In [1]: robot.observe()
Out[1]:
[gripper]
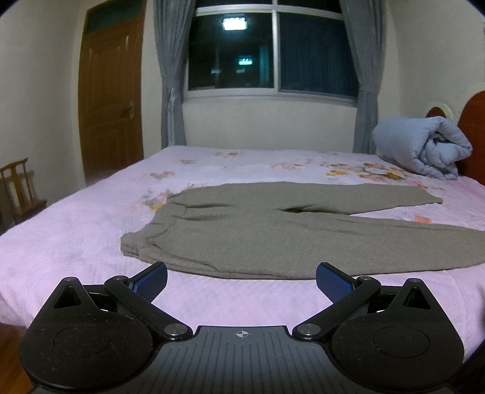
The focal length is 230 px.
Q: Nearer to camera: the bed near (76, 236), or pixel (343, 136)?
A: the bed near (76, 236)
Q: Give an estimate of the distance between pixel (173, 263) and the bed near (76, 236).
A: 25.0 centimeters
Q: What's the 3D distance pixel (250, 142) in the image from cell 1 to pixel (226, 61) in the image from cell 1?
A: 78.7 centimeters
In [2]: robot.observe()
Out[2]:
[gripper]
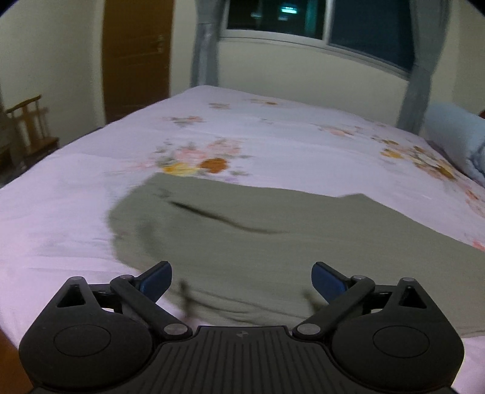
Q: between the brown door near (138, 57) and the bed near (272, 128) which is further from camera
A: the brown door
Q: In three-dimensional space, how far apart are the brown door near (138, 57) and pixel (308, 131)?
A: 179.1 centimeters
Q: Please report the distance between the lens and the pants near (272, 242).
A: 25.7 centimeters
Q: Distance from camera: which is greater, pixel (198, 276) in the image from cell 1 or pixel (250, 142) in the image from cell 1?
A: pixel (250, 142) in the image from cell 1
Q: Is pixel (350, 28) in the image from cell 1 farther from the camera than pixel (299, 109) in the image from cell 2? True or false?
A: true
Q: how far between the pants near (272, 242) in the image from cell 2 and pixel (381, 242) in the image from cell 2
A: 15.8 centimeters
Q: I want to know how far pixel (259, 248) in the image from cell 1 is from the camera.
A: 34.3 centimeters
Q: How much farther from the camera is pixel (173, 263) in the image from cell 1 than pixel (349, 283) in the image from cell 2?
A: 19.7 centimeters
